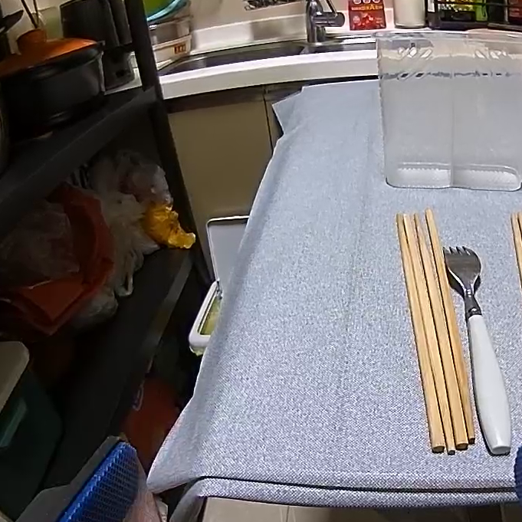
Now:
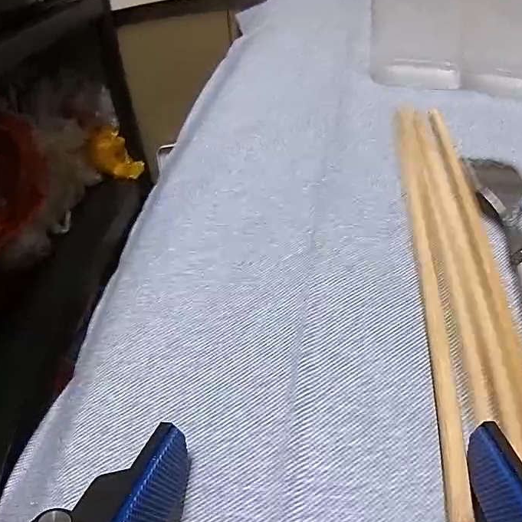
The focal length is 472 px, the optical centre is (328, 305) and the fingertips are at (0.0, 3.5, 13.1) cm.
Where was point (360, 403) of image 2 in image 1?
[375, 394]
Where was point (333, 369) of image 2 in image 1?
[360, 379]
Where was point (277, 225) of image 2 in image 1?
[326, 299]
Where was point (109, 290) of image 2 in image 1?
[221, 339]
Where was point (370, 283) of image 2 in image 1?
[382, 332]
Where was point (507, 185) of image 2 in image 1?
[470, 266]
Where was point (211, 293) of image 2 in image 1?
[290, 340]
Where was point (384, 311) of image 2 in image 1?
[390, 347]
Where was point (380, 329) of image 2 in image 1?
[388, 357]
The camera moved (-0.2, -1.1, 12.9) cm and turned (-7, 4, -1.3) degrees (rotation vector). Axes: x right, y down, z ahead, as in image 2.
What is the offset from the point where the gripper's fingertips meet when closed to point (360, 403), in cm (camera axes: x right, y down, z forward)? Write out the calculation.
Match in image 1: (375, 394)
Lens distortion: small
With the camera's turn undone = (375, 394) rotated by (7, -4, 1.3) degrees = (340, 336)
Disparity in y = 336 − 403 = -67 px
Pixels from centre = 336 − 305 = 31 px
Depth = (focal length × move down − pixels from centre × move ahead) ÷ disparity = (472 × (-1.1) − 31 × 12.9) ÷ (-67) = (-519.2 − 399.9) ÷ (-67) = -919.1 ÷ (-67) = 13.7 cm
Right of the camera = (x − centre x) × depth ÷ focal length = (360 − 328) × 13.7 ÷ 472 = 0.9 cm
Down from the camera = (y − centre y) × depth ÷ focal length = (403 − 305) × 13.7 ÷ 472 = 2.8 cm
From the fingertips = (right, down, depth) − fingertips = (0.9, 2.8, 13.7) − (0.0, 3.5, 13.1) = (0.9, -0.7, 0.6) cm
Would closing now pinch that exact spot? maybe
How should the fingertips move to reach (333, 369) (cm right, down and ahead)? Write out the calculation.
Match in image 1: (360, 379)
Lens distortion: small
With the camera's turn undone = (360, 379) rotated by (7, -4, 1.3) degrees = (326, 321)
Disparity in y = 321 − 369 = -48 px
Pixels from centre = 321 − 305 = 16 px
Depth = (focal length × move down − pixels from centre × move ahead) ÷ disparity = (472 × (-1.1) − 16 × 12.9) ÷ (-48) = (-519.2 − 206.4) ÷ (-48) = -725.6 ÷ (-48) = 15.1 cm
Right of the camera = (x − centre x) × depth ÷ focal length = (333 − 328) × 15.1 ÷ 472 = 0.2 cm
Down from the camera = (y − centre y) × depth ÷ focal length = (369 − 305) × 15.1 ÷ 472 = 2.0 cm
From the fingertips = (right, down, depth) − fingertips = (0.2, 2.0, 15.1) − (0.0, 3.5, 13.1) = (0.2, -1.5, 2.0) cm
Would closing now pinch that exact spot? no
